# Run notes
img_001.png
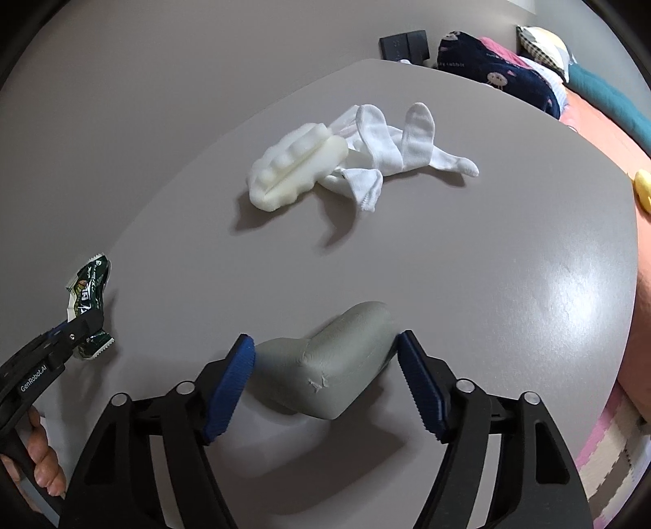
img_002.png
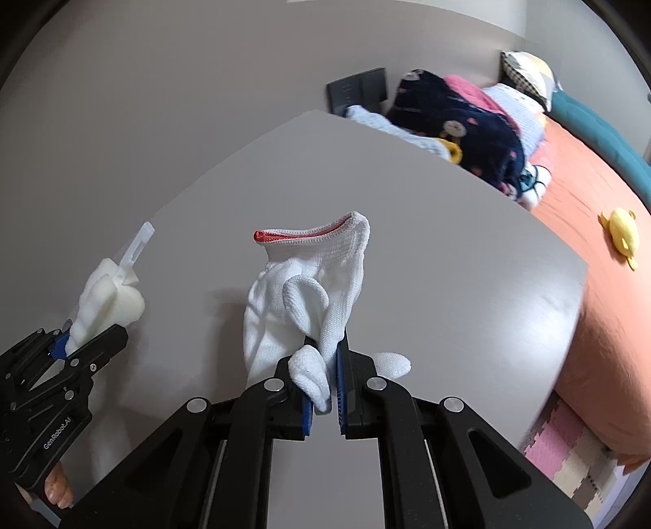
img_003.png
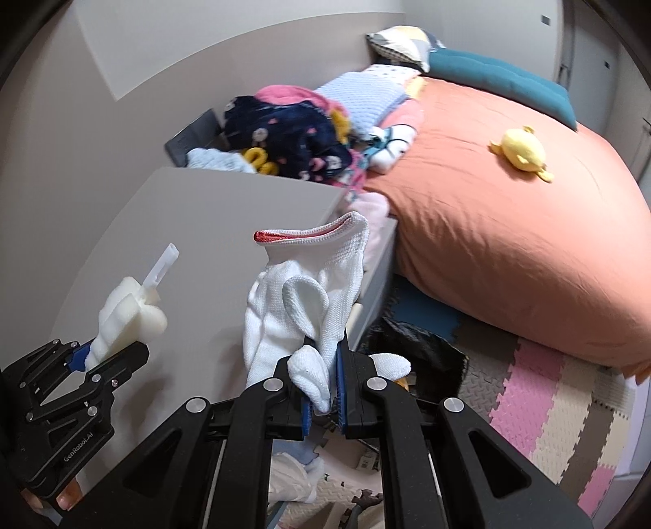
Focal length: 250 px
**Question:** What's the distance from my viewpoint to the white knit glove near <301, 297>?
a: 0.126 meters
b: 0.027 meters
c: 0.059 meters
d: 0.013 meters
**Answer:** a: 0.126 meters

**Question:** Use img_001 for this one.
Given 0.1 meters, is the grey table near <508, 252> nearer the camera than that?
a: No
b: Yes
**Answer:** a: No

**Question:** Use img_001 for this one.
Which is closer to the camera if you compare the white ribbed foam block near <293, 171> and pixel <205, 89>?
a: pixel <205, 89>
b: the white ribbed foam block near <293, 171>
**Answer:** b: the white ribbed foam block near <293, 171>

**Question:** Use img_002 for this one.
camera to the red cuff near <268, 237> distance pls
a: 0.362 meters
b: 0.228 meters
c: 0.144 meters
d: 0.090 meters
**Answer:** c: 0.144 meters

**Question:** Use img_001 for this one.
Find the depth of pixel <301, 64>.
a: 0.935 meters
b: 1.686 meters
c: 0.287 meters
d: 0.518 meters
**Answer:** c: 0.287 meters

